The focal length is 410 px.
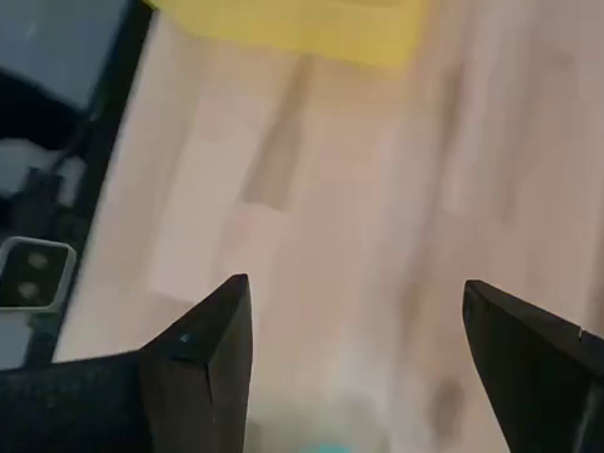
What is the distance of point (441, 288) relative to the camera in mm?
226

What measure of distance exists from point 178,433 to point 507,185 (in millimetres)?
222

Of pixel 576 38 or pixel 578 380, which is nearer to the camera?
pixel 578 380

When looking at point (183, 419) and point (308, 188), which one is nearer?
point (183, 419)

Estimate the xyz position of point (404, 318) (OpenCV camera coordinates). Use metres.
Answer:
(0.059, 0.053, 0.230)

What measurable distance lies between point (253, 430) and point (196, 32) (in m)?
0.263

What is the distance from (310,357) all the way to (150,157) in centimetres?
17.3

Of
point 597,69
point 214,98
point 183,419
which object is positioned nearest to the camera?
point 183,419

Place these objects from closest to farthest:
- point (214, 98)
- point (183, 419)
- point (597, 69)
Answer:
point (183, 419), point (597, 69), point (214, 98)

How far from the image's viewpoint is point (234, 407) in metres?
0.082

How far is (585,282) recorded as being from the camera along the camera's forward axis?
8.06 inches

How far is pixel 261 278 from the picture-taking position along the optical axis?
25.8cm

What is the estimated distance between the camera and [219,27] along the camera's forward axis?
0.275 m

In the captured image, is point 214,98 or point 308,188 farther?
point 214,98

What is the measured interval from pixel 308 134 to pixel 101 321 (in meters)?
0.184

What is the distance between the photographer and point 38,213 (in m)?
0.261

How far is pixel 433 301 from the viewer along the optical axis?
22.6 cm

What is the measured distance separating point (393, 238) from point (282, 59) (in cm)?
14.1

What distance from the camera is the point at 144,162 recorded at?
11.60 inches

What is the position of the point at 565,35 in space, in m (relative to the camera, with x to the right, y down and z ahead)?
(0.157, -0.114, 0.226)

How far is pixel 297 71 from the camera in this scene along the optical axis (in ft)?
0.893

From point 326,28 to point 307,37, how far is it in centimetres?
2.0

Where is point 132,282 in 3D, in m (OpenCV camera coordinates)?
(-0.110, 0.037, 0.283)
